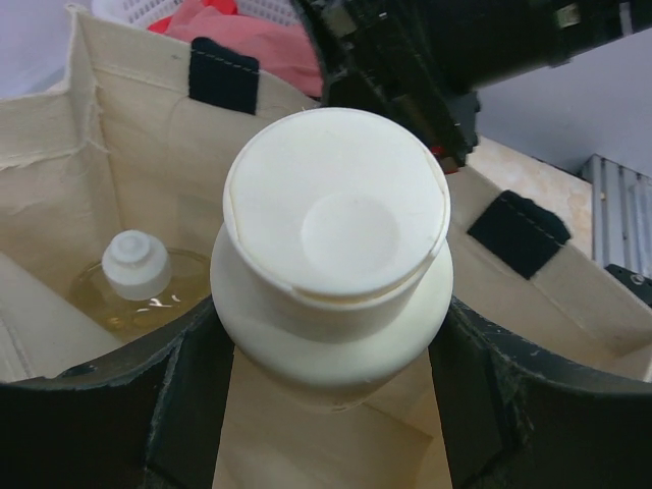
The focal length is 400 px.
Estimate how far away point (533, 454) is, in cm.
6.7
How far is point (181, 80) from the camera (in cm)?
20.6
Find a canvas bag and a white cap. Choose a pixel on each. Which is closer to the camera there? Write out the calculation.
Canvas bag: pixel (109, 153), depth: about 23.5 cm
White cap: pixel (137, 267), depth: about 19.1 cm
Depths: 19.1 < 23.5
Answer: white cap
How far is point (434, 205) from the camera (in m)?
0.078
